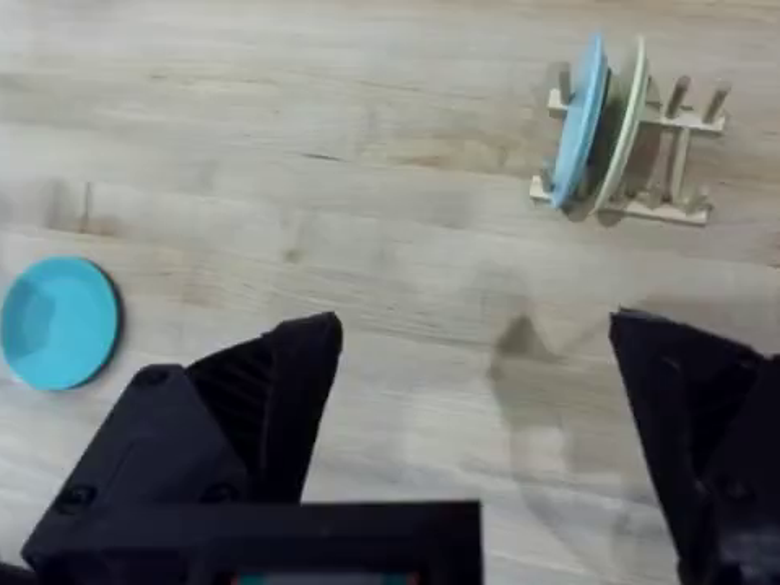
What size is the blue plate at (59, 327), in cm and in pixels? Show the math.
True span ~ 11.5 cm
Edge pixels: (60, 257), (60, 389)
Span in pixels = 389 - 257 = 132 px
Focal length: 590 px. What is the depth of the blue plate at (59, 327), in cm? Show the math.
Depth = focal length * true span / span in pixels = 590 * 11.5 / 132 = 51.4 cm
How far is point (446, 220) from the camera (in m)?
0.466
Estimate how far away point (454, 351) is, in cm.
45.6
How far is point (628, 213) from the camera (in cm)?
44.2
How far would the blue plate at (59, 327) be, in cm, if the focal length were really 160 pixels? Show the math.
Depth = focal length * true span / span in pixels = 160 * 11.5 / 132 = 13.9 cm
